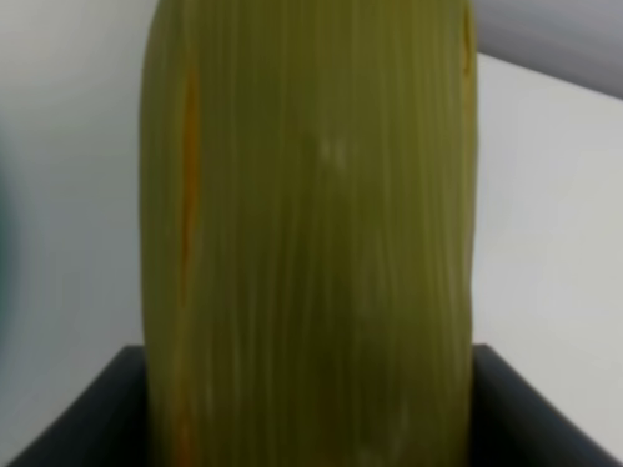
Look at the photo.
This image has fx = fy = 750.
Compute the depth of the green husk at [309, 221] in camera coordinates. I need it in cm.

About 8.7 cm

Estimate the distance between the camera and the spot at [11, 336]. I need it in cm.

About 21.8 cm

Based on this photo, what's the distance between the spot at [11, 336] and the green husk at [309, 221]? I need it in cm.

About 16.1 cm

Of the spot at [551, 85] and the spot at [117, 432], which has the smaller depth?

The spot at [117, 432]

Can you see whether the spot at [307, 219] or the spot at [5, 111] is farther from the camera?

The spot at [5, 111]

